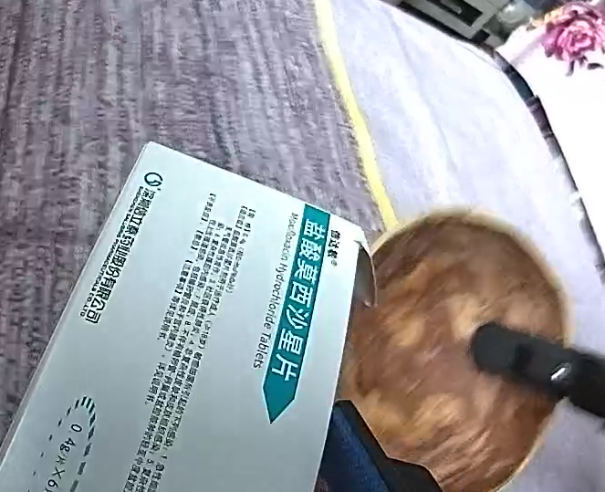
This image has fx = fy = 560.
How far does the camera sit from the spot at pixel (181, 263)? 118 mm, roughly.
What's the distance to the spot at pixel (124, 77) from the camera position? The spot at pixel (124, 77) sits about 218 mm away.
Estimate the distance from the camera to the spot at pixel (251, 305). Roughly 119 mm.
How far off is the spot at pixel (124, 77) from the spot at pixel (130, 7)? Approximately 50 mm.
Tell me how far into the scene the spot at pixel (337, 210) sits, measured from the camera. That's 249 mm.
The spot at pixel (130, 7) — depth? It's roughly 242 mm from the lens.
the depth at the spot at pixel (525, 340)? The camera is 196 mm from the spot at pixel (525, 340).
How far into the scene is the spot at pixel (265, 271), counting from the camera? 125 mm from the camera.
